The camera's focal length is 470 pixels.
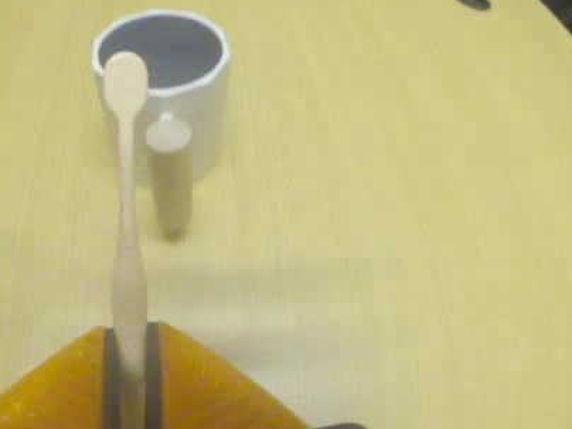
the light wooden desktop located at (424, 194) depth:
32.8 cm
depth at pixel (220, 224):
29.2 cm
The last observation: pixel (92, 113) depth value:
31.9 cm
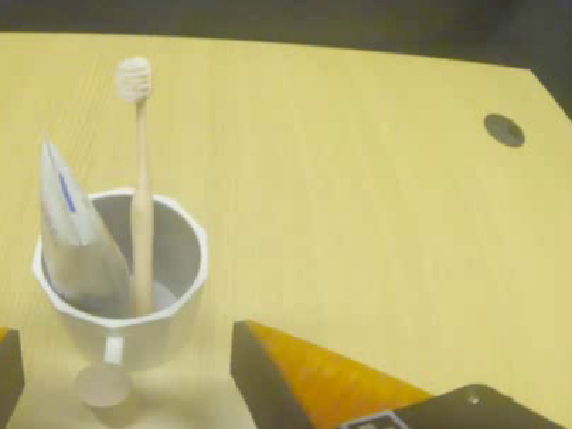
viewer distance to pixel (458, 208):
37.7 cm
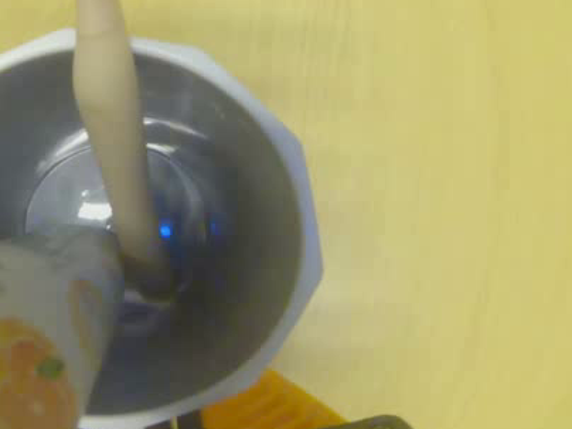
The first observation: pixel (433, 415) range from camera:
24.6 cm
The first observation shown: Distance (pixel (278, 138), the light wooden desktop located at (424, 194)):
12.0 cm
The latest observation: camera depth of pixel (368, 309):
21.5 cm
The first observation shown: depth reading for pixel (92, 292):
25.0 cm
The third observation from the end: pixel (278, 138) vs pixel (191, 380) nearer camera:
pixel (191, 380)
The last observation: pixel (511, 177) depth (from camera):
24.5 cm
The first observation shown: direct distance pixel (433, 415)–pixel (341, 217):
16.5 cm
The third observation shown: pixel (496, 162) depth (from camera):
24.4 cm
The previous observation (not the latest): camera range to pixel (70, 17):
49.7 cm
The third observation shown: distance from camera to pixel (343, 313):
21.1 cm
